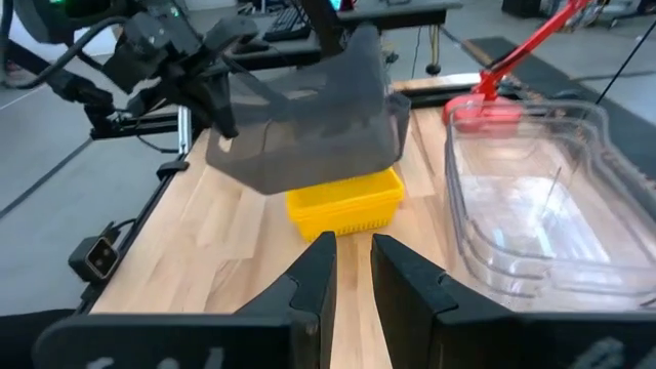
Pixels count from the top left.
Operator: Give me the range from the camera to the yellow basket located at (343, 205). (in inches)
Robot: Its depth is about 16 inches.
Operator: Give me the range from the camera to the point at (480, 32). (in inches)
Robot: Its depth is about 148 inches.
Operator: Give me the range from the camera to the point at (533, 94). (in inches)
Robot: Its depth is about 27 inches.
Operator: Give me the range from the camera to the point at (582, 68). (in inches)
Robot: Its depth is about 110 inches.
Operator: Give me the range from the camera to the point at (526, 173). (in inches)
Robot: Its depth is about 19 inches.
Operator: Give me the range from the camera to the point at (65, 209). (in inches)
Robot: Its depth is about 70 inches.
